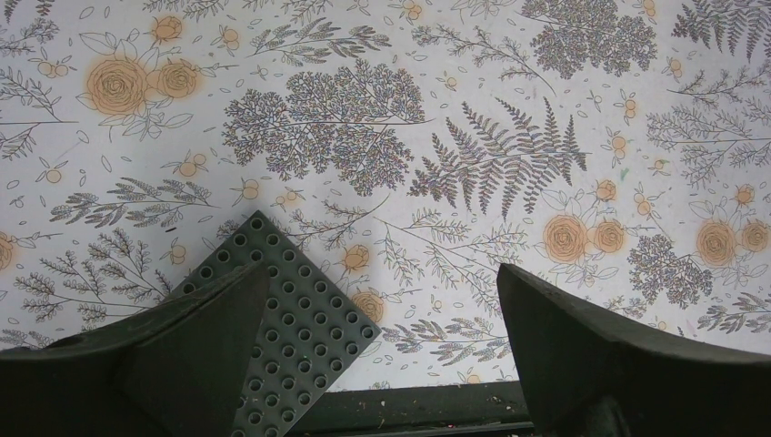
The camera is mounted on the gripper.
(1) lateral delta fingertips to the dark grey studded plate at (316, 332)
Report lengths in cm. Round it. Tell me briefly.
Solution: Maybe 5 cm left.
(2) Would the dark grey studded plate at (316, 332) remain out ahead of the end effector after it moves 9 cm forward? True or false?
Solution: false
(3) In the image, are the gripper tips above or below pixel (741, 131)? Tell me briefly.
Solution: In the image, the gripper tips are below pixel (741, 131).
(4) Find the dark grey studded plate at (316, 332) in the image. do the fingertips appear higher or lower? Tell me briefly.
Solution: The fingertips are higher in the image.
